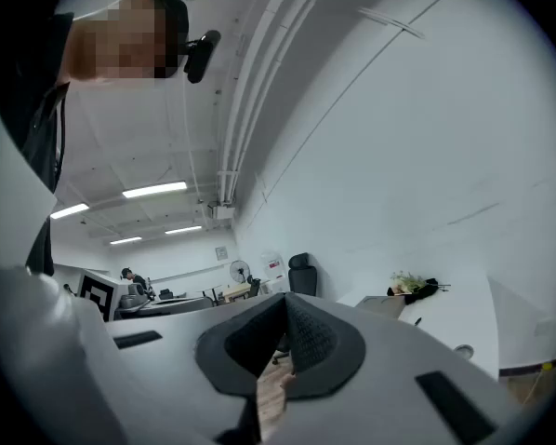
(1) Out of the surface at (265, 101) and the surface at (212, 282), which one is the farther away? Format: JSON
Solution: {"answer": "surface at (212, 282)"}
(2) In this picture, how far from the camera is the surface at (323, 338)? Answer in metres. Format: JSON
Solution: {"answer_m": 0.06}
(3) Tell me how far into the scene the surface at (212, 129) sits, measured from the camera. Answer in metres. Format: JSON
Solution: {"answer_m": 2.35}
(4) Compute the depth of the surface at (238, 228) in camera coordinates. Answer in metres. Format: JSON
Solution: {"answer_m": 4.86}
